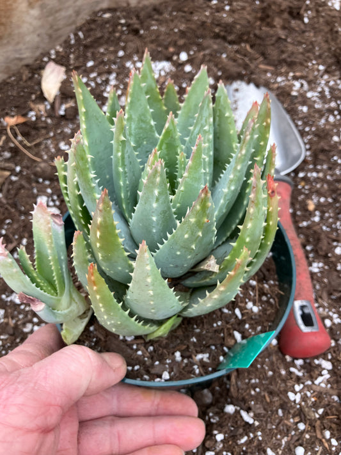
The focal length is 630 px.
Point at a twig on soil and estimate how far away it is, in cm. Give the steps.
Position in the image: (15, 141)
Endpoints: (6, 117), (50, 165)
Apparent size = √((50 − 6)² + (165 − 117)²) = 65 px
Real size ≈ 5.6 cm
Distance from the camera = focal length × real size ÷ apparent size = 630 × 5.6 ÷ 65 = 54.3 cm
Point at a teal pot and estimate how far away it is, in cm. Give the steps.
Position in the image: (247, 345)
Endpoints: (123, 379), (293, 289)
Apparent size = √((293 − 123)² + (379 − 289)²) = 192 px
Real size ≈ 13.4 cm
Distance from the camera = focal length × real size ÷ apparent size = 630 × 13.4 ÷ 192 = 44.0 cm
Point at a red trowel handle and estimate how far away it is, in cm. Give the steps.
Position in the image: (302, 309)
Endpoints: (285, 177), (308, 356)
Apparent size = √((308 − 285)² + (356 − 177)²) = 180 px
Real size ≈ 13.6 cm
Distance from the camera = focal length × real size ÷ apparent size = 630 × 13.6 ÷ 180 = 47.6 cm
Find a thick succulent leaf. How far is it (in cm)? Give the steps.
Position in the image: (246, 183)
Endpoints: (219, 243), (267, 93)
Apparent size = √((267 − 219)² + (243 − 93)²) = 157 px
Real size ≈ 9.7 cm
Distance from the camera = focal length × real size ÷ apparent size = 630 × 9.7 ÷ 157 = 38.9 cm
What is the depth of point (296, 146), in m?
0.55
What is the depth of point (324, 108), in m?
0.58
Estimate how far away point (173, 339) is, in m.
0.43
